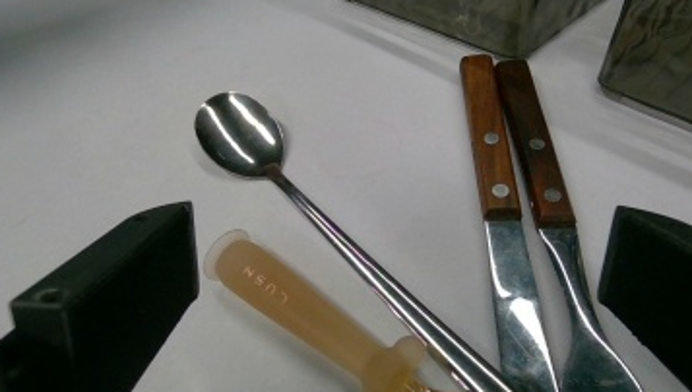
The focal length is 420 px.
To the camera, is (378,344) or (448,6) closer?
(378,344)

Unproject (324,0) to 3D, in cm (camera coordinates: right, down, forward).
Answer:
(-1.5, -13.9, 29.7)

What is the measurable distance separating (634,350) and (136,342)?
0.425ft

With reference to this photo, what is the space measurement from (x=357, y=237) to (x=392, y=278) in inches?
0.87

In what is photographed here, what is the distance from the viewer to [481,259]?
0.482 feet

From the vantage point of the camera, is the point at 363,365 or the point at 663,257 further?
the point at 363,365

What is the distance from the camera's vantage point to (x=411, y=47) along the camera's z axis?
0.783ft

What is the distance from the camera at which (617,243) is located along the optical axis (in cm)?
8.3

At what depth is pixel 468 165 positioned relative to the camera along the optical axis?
0.574ft

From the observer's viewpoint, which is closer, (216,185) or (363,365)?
(363,365)

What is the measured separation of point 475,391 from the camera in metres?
0.119

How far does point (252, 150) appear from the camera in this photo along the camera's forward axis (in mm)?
192

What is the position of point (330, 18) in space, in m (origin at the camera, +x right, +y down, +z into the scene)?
(-0.010, -0.119, 0.278)

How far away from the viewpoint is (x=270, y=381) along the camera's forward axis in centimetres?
13.3

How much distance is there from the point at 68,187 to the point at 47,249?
3.8 centimetres

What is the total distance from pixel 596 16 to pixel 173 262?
0.835ft

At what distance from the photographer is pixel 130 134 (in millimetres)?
231

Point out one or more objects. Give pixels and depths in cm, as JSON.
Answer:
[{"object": "beige handle", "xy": [303, 309], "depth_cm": 13.1}, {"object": "steel spoon", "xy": [239, 134], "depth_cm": 19.3}]
